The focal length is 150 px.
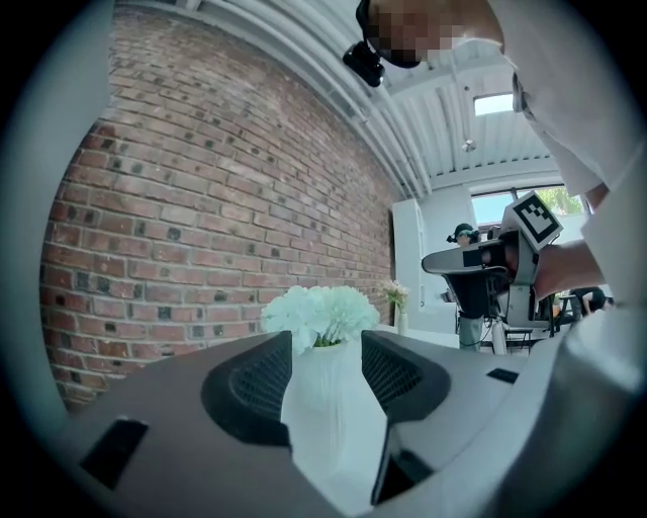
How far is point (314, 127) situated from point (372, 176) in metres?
0.810

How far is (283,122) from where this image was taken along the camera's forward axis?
64.4 cm

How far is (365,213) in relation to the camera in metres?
1.214

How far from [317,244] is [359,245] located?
1.392ft

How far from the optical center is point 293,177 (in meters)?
0.691

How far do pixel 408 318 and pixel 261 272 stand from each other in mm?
1394

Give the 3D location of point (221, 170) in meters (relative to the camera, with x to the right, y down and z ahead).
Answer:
(-0.372, -0.315, 0.446)

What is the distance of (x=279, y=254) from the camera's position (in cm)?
61.6

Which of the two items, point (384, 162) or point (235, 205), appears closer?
point (235, 205)

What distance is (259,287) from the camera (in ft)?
1.777

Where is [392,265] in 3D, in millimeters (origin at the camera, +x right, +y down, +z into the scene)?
(748, 91, 1596)

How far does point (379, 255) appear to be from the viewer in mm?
1351

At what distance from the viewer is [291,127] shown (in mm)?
686

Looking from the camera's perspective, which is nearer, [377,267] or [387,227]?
[377,267]

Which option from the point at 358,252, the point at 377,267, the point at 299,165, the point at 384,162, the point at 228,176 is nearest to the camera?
the point at 228,176

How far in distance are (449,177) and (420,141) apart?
1.076 metres

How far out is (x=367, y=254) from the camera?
1.178 m
